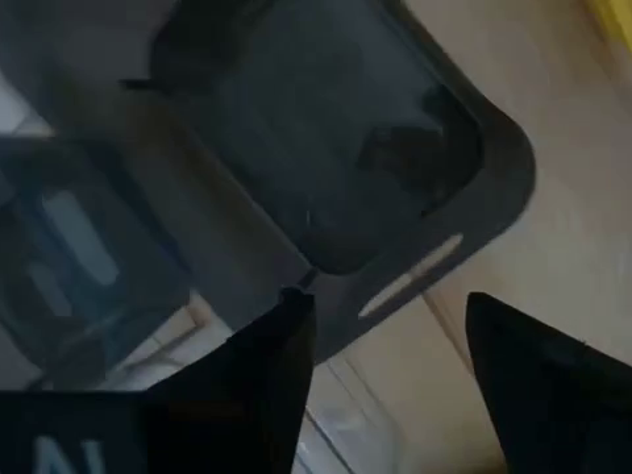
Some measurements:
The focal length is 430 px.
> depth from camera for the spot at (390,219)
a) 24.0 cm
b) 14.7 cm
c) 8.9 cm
a) 24.0 cm
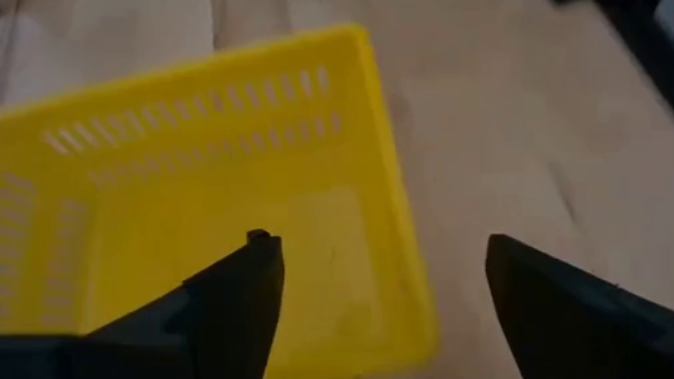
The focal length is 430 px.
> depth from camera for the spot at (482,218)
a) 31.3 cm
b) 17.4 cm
b) 17.4 cm
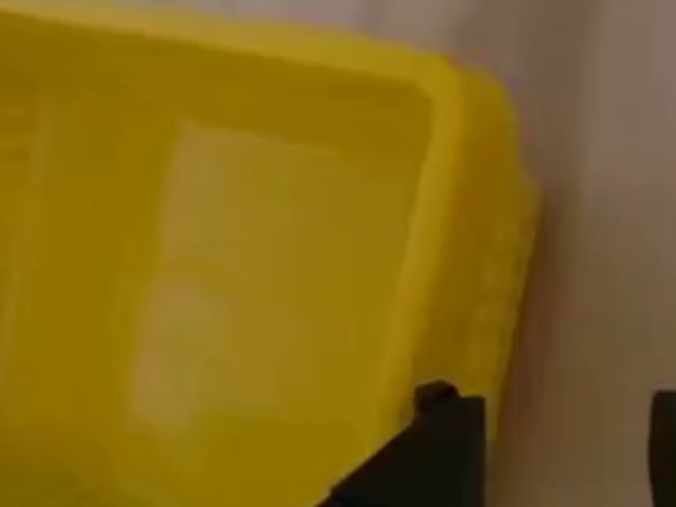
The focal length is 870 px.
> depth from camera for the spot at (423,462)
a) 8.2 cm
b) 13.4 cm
a) 8.2 cm
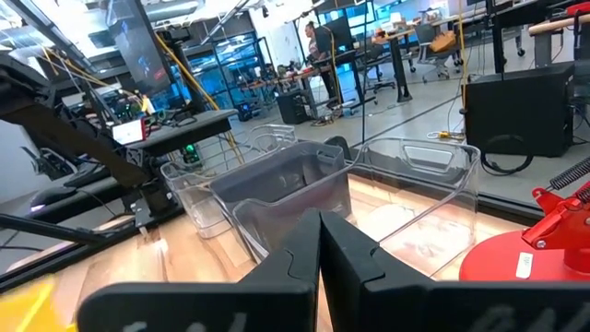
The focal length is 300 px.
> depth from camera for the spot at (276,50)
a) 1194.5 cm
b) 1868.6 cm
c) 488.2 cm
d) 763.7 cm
c) 488.2 cm
